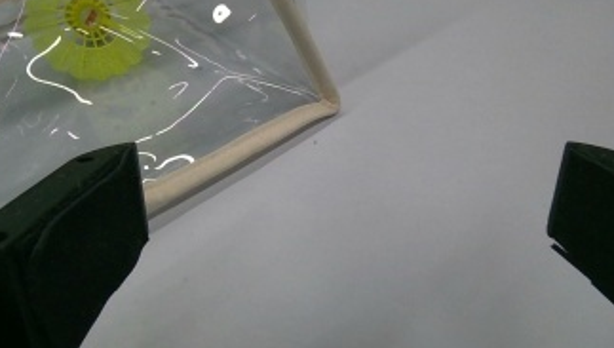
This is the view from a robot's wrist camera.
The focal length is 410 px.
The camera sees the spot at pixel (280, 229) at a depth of 16.0 cm.
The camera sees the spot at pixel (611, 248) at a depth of 7.5 cm.
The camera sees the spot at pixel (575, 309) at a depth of 13.0 cm.
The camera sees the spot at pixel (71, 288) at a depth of 6.6 cm.
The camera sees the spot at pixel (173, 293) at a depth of 14.2 cm.
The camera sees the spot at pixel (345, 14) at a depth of 30.2 cm.
